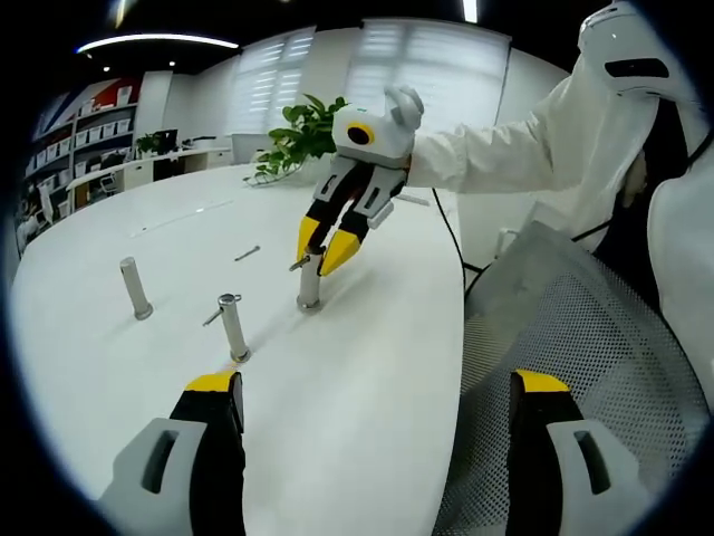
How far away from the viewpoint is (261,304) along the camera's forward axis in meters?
0.24

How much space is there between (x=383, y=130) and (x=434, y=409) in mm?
245

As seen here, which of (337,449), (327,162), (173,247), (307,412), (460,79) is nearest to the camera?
(337,449)

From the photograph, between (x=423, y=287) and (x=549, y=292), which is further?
(x=423, y=287)

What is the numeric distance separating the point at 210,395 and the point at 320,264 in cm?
16.8

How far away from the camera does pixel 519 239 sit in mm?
302

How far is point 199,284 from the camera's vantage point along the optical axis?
9.23 inches

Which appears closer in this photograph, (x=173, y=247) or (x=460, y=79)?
(x=173, y=247)

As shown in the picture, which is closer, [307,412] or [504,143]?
[307,412]

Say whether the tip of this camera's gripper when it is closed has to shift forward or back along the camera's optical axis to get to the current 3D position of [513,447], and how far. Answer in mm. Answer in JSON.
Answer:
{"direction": "back", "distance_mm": 58}

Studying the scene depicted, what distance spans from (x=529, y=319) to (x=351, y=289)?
220 millimetres

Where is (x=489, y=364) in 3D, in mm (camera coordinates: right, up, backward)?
(132, -103, -224)

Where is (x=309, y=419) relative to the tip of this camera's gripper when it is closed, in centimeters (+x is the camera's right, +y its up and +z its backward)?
(-4.9, -4.9, -2.9)

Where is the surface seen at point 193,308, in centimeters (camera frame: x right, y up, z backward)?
(-19.2, -3.9, -20.0)

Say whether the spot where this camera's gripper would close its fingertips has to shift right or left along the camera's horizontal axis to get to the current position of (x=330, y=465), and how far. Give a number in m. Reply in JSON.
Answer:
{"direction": "left", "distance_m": 0.030}

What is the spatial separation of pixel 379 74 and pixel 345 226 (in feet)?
8.68

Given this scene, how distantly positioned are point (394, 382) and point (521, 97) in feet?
8.82

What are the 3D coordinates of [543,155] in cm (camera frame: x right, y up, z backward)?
(24.5, 16.5, -23.6)

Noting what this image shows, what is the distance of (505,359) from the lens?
0.21 m

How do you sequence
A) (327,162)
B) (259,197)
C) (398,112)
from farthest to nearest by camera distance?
(327,162) → (259,197) → (398,112)

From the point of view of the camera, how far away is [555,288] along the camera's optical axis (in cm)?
20.5

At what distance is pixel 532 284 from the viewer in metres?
0.24

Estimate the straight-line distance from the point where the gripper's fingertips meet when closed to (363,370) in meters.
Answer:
0.09

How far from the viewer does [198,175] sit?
29.79 inches

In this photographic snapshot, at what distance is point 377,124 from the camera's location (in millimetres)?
175

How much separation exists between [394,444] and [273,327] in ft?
0.51

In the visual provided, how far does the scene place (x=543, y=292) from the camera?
0.22m
